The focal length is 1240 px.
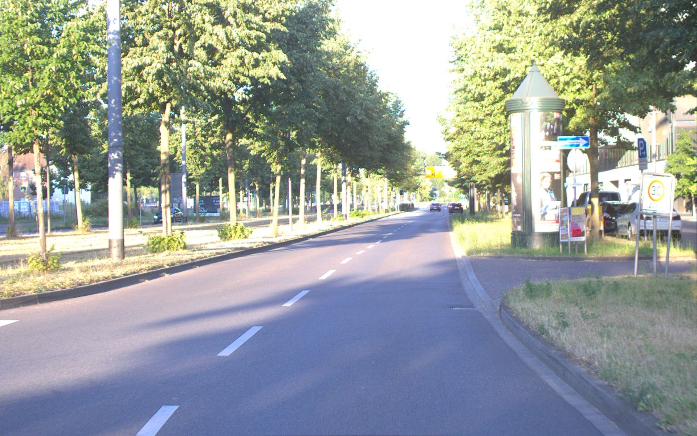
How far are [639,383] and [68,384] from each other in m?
4.56

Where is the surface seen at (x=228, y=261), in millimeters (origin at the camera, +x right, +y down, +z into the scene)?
(-2894, 1157, 30549)

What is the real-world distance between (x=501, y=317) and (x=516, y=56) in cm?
2265

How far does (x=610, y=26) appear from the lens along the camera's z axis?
906 inches

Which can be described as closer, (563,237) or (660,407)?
(660,407)

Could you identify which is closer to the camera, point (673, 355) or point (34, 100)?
point (673, 355)

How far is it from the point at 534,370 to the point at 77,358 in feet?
14.0

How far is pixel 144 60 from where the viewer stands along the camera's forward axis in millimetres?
30482

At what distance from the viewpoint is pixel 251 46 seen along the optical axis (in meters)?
32.4

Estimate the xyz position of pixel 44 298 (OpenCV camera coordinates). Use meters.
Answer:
(-4.28, 1.19, 17.68)

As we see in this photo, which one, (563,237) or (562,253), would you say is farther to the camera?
(563,237)

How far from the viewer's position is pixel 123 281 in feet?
69.5

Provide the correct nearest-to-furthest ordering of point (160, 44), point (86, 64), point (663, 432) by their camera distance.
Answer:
point (663, 432)
point (86, 64)
point (160, 44)

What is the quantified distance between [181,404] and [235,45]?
22.7 metres

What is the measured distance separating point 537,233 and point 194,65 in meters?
11.1

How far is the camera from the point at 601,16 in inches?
826

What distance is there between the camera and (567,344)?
38.6 feet

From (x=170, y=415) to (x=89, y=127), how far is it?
53922 millimetres

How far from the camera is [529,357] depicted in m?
12.3

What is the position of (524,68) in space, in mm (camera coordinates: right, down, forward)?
(5498, -4443, 38398)

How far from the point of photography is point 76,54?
21421 millimetres

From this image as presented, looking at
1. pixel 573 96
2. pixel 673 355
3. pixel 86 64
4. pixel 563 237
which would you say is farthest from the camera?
pixel 573 96

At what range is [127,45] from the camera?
26.6 metres
